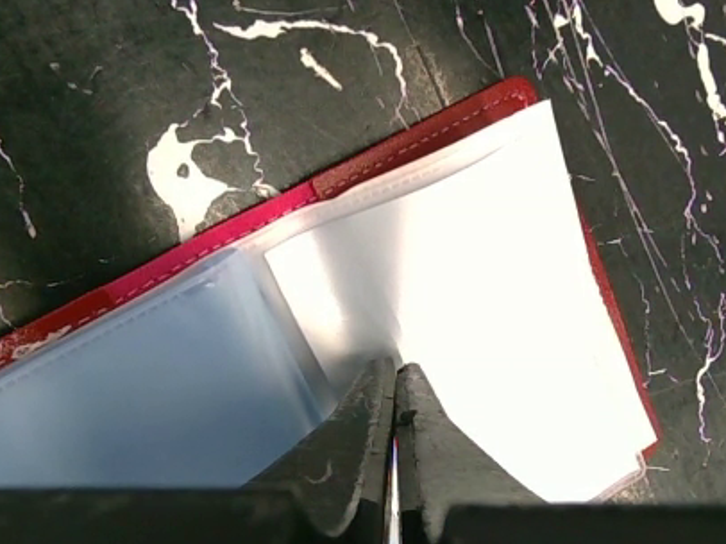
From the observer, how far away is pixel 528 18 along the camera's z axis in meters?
0.160

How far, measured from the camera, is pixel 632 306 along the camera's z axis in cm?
17.9

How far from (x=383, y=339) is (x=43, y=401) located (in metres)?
0.067

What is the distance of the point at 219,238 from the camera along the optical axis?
0.139 m

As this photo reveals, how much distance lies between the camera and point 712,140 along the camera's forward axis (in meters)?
0.184

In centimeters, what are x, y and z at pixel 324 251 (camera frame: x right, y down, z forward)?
(-0.8, -0.4, 14.5)

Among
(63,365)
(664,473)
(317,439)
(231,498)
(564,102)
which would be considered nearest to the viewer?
(231,498)

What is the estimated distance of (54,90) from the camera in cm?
12.7

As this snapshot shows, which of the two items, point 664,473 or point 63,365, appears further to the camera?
point 664,473

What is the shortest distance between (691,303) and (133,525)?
18.4 cm

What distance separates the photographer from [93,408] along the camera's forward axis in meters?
0.133

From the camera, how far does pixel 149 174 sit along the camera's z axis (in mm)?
134

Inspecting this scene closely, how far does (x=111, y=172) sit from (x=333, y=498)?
0.268ft

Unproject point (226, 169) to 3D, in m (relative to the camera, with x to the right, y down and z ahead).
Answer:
(-0.027, -0.020, 0.139)

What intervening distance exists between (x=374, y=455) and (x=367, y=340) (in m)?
0.058

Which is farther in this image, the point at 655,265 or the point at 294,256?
the point at 655,265

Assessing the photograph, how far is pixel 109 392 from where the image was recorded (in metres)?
0.134

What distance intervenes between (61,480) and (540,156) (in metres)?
0.122

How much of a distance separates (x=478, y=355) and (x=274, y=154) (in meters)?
0.063

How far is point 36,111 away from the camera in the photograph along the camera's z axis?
0.126m

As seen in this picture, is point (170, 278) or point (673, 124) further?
point (673, 124)

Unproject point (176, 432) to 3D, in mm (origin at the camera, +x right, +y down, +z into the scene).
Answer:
(-37, 32, 138)

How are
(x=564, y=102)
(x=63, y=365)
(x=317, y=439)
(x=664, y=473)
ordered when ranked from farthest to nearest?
1. (x=664, y=473)
2. (x=564, y=102)
3. (x=63, y=365)
4. (x=317, y=439)
